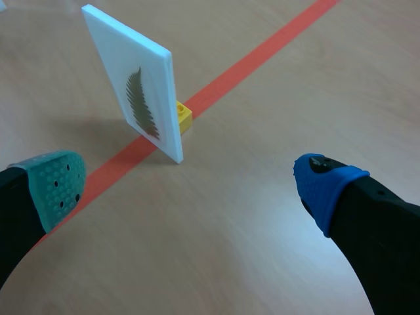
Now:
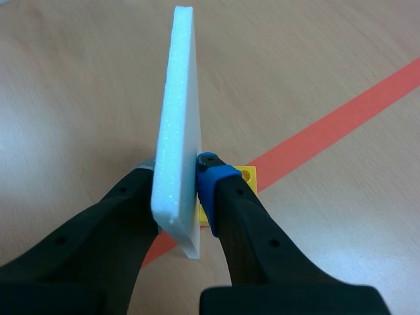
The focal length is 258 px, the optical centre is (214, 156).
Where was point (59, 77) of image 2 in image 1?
[23, 77]
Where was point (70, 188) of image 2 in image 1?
[47, 149]
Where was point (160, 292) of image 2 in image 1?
[123, 199]
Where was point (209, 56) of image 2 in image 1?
hidden
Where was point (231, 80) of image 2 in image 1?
hidden
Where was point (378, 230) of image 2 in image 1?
[269, 134]
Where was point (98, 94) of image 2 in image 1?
[56, 83]
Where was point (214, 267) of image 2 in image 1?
[159, 177]
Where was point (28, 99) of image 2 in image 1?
[1, 96]
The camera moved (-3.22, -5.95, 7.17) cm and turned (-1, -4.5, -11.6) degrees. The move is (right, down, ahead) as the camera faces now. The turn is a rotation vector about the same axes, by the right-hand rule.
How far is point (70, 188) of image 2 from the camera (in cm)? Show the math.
In image 1: (47, 149)
Lens distortion: small
Without the rotation = (47, 149) rotated by (1, 4.5, 11.6) degrees = (79, 115)
Disparity in y = 115 - 188 = -73 px
Pixels from centre = 115 - 156 = -41 px
Depth = (focal length × move down - pixels from centre × move ahead) / disparity = (258 × (-5.95) - (-41) × 7.17) / (-73) = (-1535.1 - (-293.97)) / (-73) = -1241.13 / (-73) = 17.0 cm
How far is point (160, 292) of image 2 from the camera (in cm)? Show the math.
In image 1: (123, 199)
Lens distortion: small
Without the rotation = (123, 199) rotated by (1, 4.5, 11.6) degrees = (139, 177)
Disparity in y = 177 - 292 = -115 px
Pixels from centre = 177 - 156 = 21 px
Depth = (focal length × move down - pixels from centre × move ahead) / disparity = (258 × (-5.95) - 21 × 7.17) / (-115) = (-1535.1 - 150.57) / (-115) = -1685.67 / (-115) = 14.7 cm
